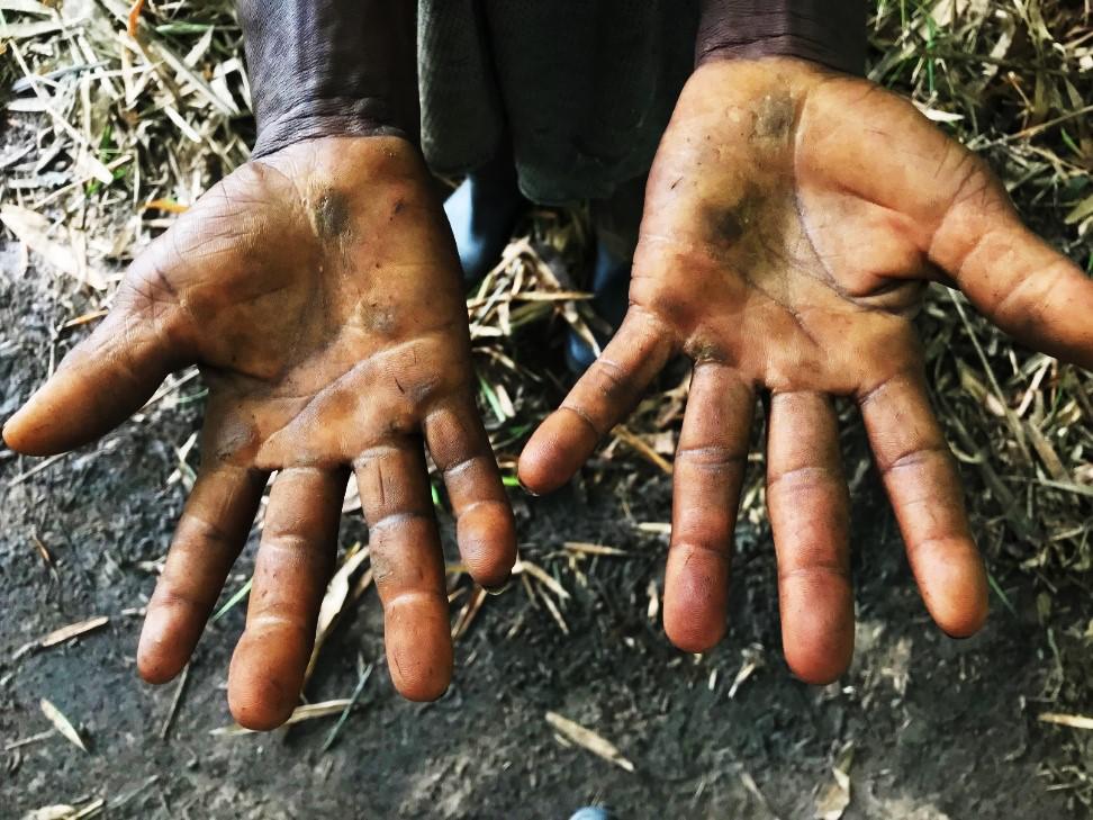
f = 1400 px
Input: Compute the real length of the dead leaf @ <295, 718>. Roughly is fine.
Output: 85 mm.
